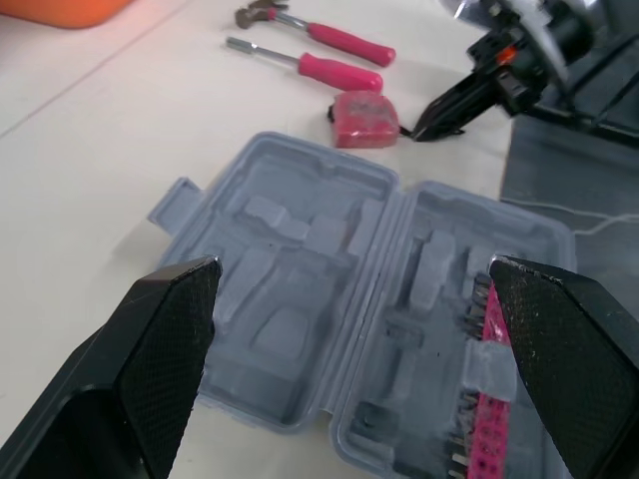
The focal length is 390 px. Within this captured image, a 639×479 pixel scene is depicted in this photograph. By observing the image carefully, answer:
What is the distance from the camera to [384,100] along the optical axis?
1.160 ft

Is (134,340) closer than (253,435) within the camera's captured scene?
Yes

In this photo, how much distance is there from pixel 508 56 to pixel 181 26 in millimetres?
342

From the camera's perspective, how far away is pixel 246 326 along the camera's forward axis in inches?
9.08

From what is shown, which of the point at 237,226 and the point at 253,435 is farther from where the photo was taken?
the point at 237,226

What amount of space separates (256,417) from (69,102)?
323 millimetres

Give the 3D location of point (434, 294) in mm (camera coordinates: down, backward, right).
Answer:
(36, -245, 72)

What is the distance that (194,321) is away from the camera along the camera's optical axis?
0.083 metres

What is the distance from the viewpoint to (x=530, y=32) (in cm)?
27.7

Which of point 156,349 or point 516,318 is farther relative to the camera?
point 516,318

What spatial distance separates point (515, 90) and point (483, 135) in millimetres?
76

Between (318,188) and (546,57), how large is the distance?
19.1 centimetres

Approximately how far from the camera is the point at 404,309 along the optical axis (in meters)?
0.243

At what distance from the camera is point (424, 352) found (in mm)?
230

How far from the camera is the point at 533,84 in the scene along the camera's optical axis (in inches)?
11.48

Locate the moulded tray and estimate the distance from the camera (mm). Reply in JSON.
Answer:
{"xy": [299, 298], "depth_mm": 244}

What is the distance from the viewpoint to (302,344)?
0.746ft

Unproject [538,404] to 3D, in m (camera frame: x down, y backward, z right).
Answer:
(0.035, -0.080, 0.045)
